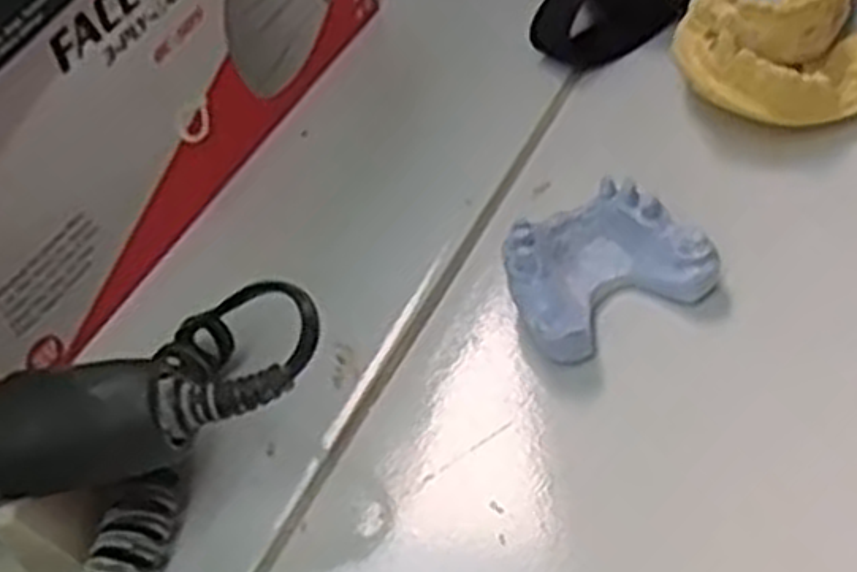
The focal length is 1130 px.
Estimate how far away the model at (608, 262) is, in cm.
32.5
